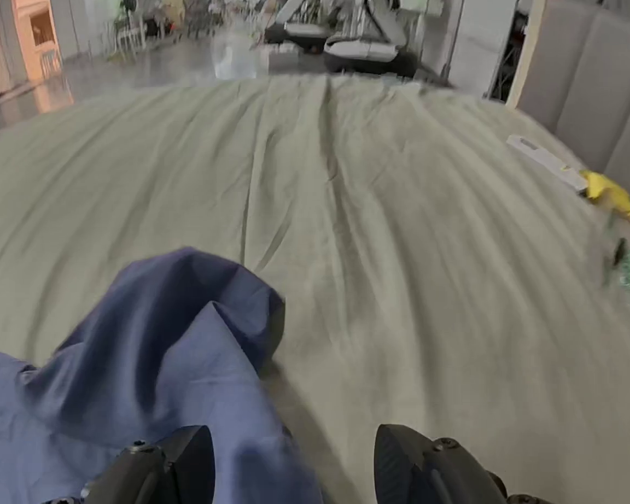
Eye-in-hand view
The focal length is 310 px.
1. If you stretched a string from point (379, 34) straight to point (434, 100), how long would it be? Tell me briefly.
Approximately 2.221 meters.
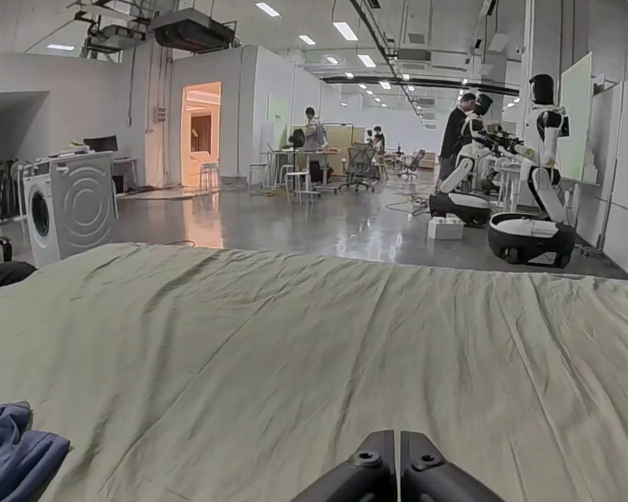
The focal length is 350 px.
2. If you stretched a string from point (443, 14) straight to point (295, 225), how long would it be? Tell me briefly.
Approximately 5.804 meters.
